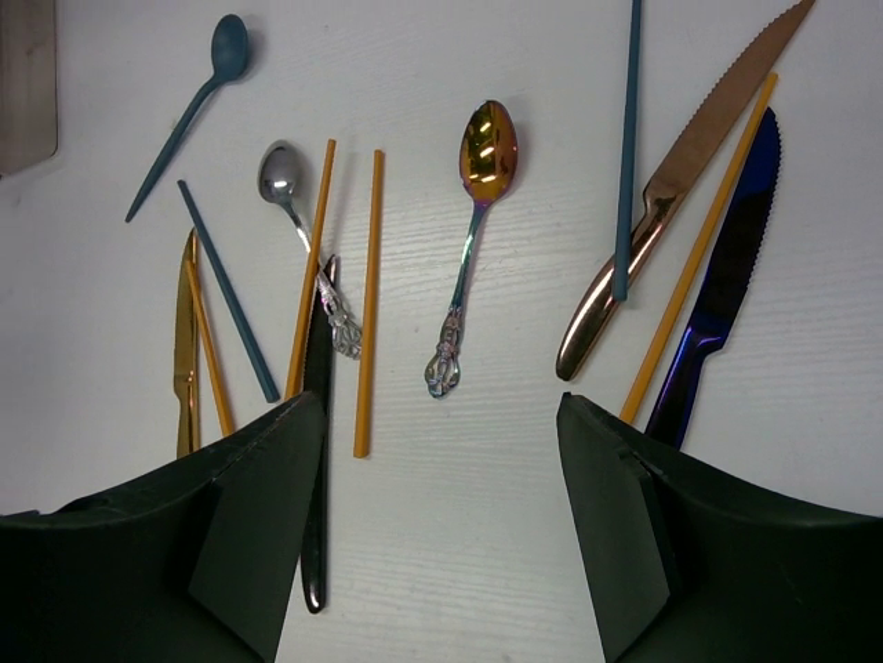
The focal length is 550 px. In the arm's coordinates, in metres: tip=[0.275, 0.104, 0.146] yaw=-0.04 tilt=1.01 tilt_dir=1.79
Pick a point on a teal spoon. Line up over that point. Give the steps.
Teal spoon: pixel (231, 35)
Going straight down, the gripper lands at: (547, 397)
Error right in the image ≈ -0.207 m
Error up in the image ≈ 0.246 m
Image right, in the arm's axes = (cos(yaw), sin(yaw)) = (cos(-0.04), sin(-0.04)) = (0.999, -0.040)
Image up, in the arm's axes = (-sin(yaw), cos(yaw)) = (0.040, 0.999)
Move = error right × image right + error up × image up = -0.207 × (0.999, -0.040) + 0.246 × (0.040, 0.999) = (-0.197, 0.254) m
Target = tip + move = (0.275, 0.104) + (-0.197, 0.254) = (0.078, 0.358) m
Distance to move = √((-0.197)² + 0.254²) = 0.321 m
Already lined up (within 0.02 m)? 0.321 ≥ 0.02, so no
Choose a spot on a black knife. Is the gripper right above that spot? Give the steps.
Black knife: pixel (320, 348)
Going straight down, the gripper lands at: (547, 397)
Error right in the image ≈ -0.138 m
Error up in the image ≈ 0.029 m
Image right, in the arm's axes = (cos(yaw), sin(yaw)) = (cos(-0.04), sin(-0.04)) = (0.999, -0.040)
Image up, in the arm's axes = (-sin(yaw), cos(yaw)) = (0.040, 0.999)
Move = error right × image right + error up × image up = -0.138 × (0.999, -0.040) + 0.029 × (0.040, 0.999) = (-0.137, 0.034) m
Target = tip + move = (0.275, 0.104) + (-0.137, 0.034) = (0.138, 0.138) m
Distance to move = √((-0.137)² + 0.034²) = 0.141 m
Lined up (within 0.02 m)? 0.141 ≥ 0.02, so no
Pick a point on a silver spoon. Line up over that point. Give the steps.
Silver spoon: pixel (280, 169)
Going straight down, the gripper lands at: (547, 397)
Error right in the image ≈ -0.166 m
Error up in the image ≈ 0.145 m
Image right, in the arm's axes = (cos(yaw), sin(yaw)) = (cos(-0.04), sin(-0.04)) = (0.999, -0.040)
Image up, in the arm's axes = (-sin(yaw), cos(yaw)) = (0.040, 0.999)
Move = error right × image right + error up × image up = -0.166 × (0.999, -0.040) + 0.145 × (0.040, 0.999) = (-0.160, 0.151) m
Target = tip + move = (0.275, 0.104) + (-0.160, 0.151) = (0.115, 0.255) m
Distance to move = √((-0.160)² + 0.151²) = 0.220 m
Already lined up (within 0.02 m)? 0.220 ≥ 0.02, so no
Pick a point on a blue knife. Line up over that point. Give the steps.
Blue knife: pixel (731, 265)
Going straight down, the gripper lands at: (547, 397)
Error right in the image ≈ 0.090 m
Error up in the image ≈ 0.062 m
Image right, in the arm's axes = (cos(yaw), sin(yaw)) = (cos(-0.04), sin(-0.04)) = (0.999, -0.040)
Image up, in the arm's axes = (-sin(yaw), cos(yaw)) = (0.040, 0.999)
Move = error right × image right + error up × image up = 0.090 × (0.999, -0.040) + 0.062 × (0.040, 0.999) = (0.092, 0.058) m
Target = tip + move = (0.275, 0.104) + (0.092, 0.058) = (0.367, 0.162) m
Distance to move = √(0.092² + 0.058²) = 0.109 m
Already lined up (within 0.02 m)? 0.109 ≥ 0.02, so no
